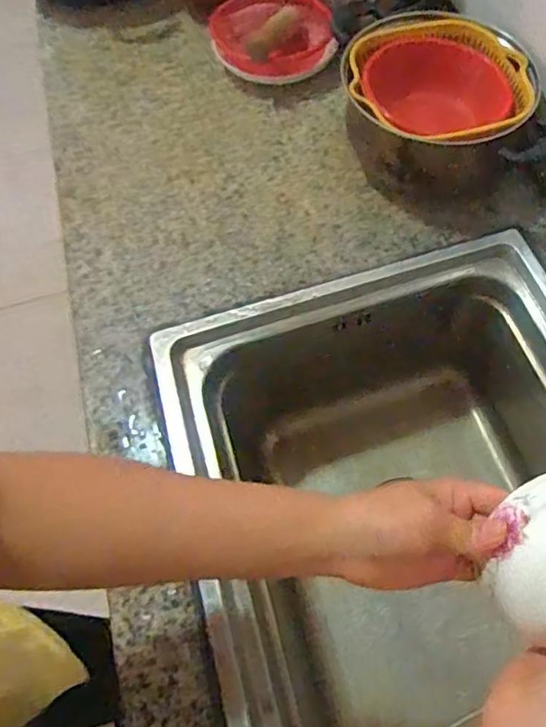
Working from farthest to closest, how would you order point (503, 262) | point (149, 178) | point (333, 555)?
point (149, 178) → point (503, 262) → point (333, 555)

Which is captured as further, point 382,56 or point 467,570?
point 382,56

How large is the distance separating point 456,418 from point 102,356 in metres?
0.470

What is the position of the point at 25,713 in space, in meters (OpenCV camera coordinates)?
(-0.140, 0.210, 0.402)

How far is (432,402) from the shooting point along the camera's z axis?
80.2 cm

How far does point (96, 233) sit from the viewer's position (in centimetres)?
75.2

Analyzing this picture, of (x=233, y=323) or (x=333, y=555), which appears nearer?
(x=333, y=555)

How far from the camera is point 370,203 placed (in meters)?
0.709

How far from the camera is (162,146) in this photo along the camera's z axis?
81.6cm

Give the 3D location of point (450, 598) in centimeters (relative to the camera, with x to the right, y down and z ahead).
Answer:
(22.4, 28.3, 68.5)

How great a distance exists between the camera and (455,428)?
0.798 metres

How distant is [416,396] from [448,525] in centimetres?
49.5

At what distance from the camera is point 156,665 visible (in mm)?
509

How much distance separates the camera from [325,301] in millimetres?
650

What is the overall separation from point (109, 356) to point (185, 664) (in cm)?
31.4

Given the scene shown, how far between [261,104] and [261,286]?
1.088 ft

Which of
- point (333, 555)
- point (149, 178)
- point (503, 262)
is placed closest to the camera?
point (333, 555)

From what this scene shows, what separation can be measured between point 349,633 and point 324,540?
42.3 centimetres

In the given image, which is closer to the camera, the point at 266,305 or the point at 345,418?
the point at 266,305

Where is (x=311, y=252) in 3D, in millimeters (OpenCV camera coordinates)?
(56, -137, 692)

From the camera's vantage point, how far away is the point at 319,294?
651mm

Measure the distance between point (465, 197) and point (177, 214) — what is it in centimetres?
36.6

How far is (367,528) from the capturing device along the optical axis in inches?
13.40
